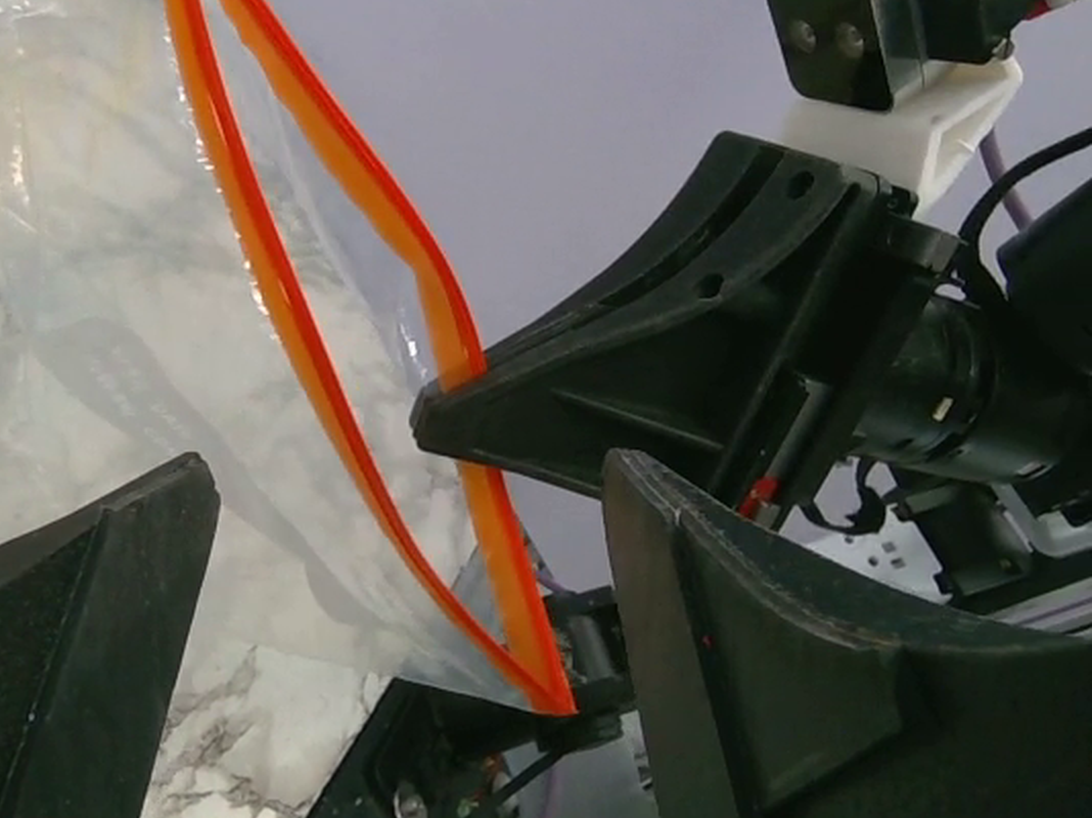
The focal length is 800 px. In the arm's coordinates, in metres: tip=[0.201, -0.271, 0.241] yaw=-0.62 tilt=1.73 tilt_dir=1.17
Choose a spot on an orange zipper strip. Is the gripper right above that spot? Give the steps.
Orange zipper strip: at (381, 199)
Where the gripper would land: left of the picture
Gap right in the picture ≈ -0.025 m, after correcting for the viewing angle (in raw pixels, the point is right of the landing spot)
Gap up in the picture ≈ 0.064 m
Picture right, in the arm's axes = (cos(yaw), sin(yaw)) = (cos(-0.62), sin(-0.62)) = (0.814, -0.581)
Picture up, in the arm's axes = (-sin(yaw), cos(yaw)) = (0.581, 0.814)
Move = gap right × picture right + gap up × picture up = -0.025 × (0.814, -0.581) + 0.064 × (0.581, 0.814) = (0.017, 0.067) m
Goal = tip + move = (0.201, -0.271) + (0.017, 0.067) = (0.218, -0.204) m
Distance to move = √(0.017² + 0.067²) = 0.069 m
Lined up (within 0.02 m)? 0.069 ≥ 0.02, so no
